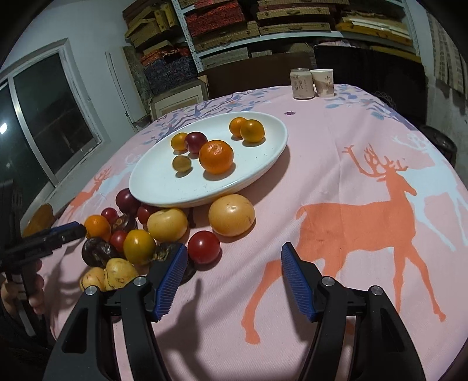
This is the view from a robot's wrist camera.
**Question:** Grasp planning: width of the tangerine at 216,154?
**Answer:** 4.3 centimetres

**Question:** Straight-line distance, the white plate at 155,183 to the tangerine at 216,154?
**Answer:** 12.0 centimetres

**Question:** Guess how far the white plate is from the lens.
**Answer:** 26.6 centimetres

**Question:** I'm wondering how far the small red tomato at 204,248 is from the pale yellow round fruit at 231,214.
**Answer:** 3.8 centimetres

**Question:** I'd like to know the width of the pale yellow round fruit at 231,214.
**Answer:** 4.3 centimetres

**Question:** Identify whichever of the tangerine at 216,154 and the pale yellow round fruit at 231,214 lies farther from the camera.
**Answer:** the tangerine

